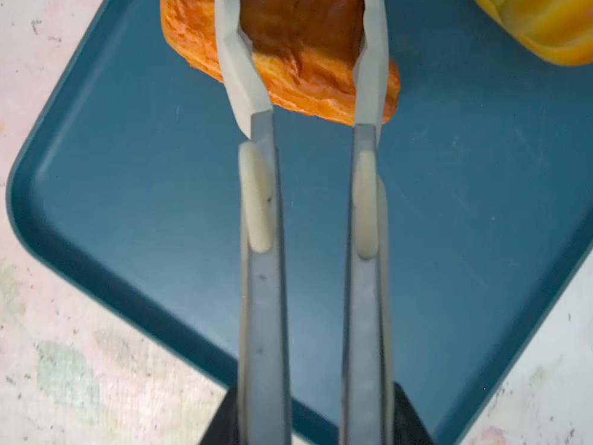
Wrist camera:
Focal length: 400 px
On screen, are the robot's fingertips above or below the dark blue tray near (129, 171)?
below
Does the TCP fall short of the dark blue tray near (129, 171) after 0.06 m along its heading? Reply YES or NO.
YES
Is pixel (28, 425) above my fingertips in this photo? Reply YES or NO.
NO
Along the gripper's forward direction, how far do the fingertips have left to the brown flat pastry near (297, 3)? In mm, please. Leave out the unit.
99
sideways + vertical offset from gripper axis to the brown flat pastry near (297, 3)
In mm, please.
2 to the left; 73 up
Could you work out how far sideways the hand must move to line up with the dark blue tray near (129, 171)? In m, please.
0.094 to the left
